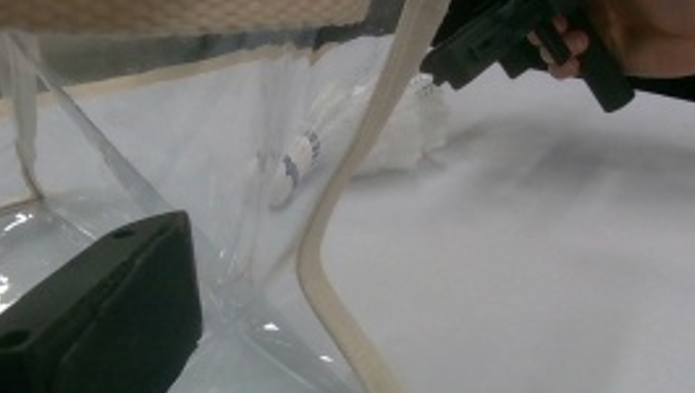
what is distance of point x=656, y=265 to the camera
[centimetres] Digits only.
27.3
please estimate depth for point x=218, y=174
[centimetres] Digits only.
35.0
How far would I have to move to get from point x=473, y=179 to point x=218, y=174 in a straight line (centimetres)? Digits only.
15.7
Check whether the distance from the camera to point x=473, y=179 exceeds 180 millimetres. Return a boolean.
true
